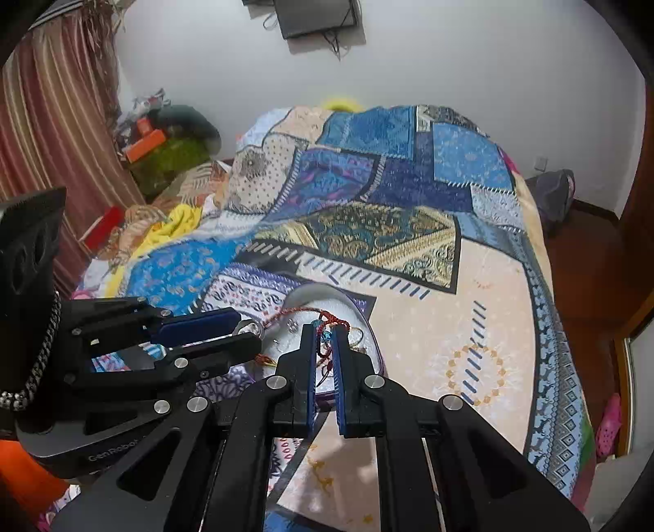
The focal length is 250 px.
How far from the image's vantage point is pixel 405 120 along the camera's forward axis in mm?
562

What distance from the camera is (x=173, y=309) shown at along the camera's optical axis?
270mm

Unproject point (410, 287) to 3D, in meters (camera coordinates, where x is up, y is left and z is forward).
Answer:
(-0.016, -0.088, 0.229)

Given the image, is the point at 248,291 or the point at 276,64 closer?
the point at 248,291

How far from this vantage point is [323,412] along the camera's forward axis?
0.551 ft

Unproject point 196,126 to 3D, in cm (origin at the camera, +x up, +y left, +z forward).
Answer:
(96.1, 81.6, 134.7)

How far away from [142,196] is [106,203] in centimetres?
30.2

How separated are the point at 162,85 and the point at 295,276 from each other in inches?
81.91

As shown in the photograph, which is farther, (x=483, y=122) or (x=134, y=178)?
(x=134, y=178)

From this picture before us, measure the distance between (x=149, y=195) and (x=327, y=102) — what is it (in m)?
1.390

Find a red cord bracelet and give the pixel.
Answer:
(334, 318)

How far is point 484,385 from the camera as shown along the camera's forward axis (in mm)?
153

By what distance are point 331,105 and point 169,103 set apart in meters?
1.284

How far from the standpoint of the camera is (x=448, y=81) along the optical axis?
0.872m

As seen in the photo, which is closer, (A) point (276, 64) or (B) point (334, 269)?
(B) point (334, 269)

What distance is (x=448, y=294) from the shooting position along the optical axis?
0.716 ft

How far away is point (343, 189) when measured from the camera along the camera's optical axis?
452mm

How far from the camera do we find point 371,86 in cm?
104.5
